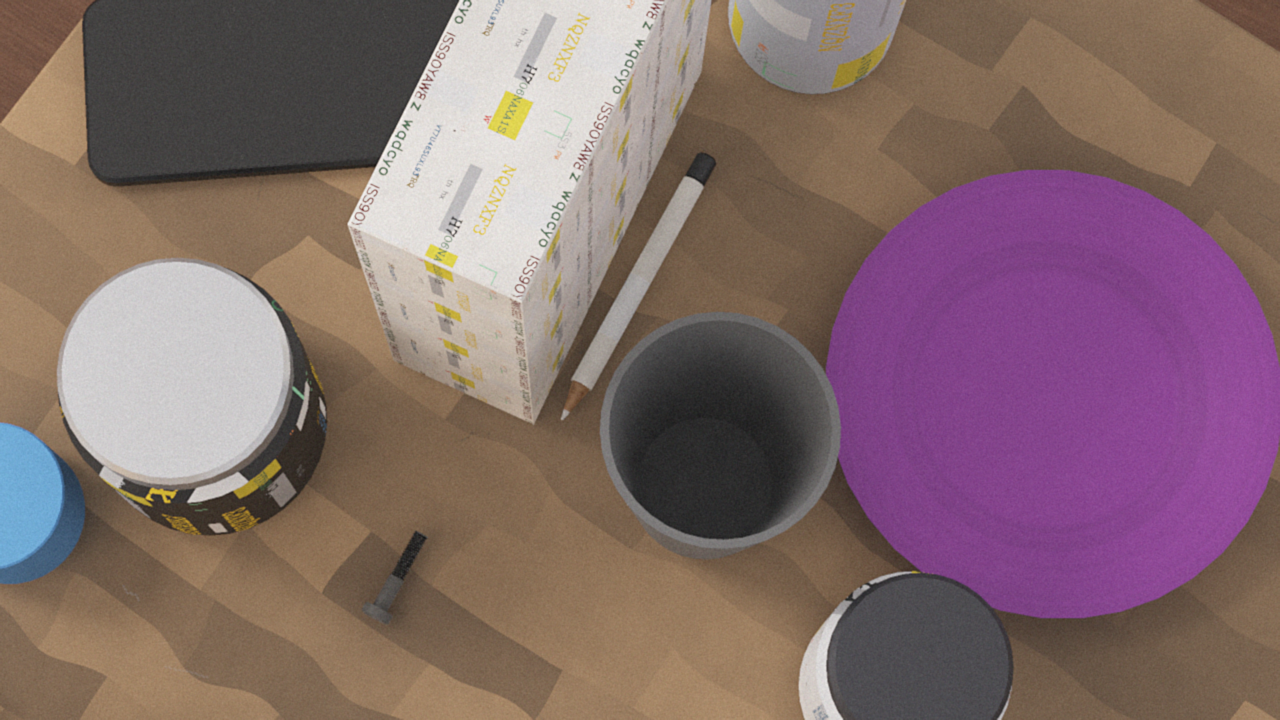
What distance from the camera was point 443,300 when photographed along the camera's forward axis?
821 mm

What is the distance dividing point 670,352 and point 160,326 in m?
0.175

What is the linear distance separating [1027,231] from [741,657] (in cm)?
19.7

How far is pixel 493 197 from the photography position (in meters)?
0.779

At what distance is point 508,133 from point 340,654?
9.90 inches

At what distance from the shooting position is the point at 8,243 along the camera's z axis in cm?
97.5

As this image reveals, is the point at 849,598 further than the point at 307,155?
No

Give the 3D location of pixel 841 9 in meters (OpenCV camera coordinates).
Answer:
(0.072, -0.124, 0.898)

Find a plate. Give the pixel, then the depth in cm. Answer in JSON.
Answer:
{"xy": [1055, 393], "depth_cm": 96.7}

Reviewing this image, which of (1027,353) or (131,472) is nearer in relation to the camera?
(131,472)

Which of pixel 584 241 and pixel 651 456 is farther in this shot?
pixel 651 456

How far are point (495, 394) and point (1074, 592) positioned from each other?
227mm

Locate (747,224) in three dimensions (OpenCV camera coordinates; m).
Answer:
(0.042, -0.053, 0.983)

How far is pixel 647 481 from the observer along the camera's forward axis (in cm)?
95.6

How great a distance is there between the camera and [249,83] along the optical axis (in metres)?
0.982

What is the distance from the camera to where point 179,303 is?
0.867 m

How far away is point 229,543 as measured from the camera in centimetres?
95.2

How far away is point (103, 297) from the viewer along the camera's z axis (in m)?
0.866

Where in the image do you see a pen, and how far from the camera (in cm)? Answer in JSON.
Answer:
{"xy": [639, 279], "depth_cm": 96.8}
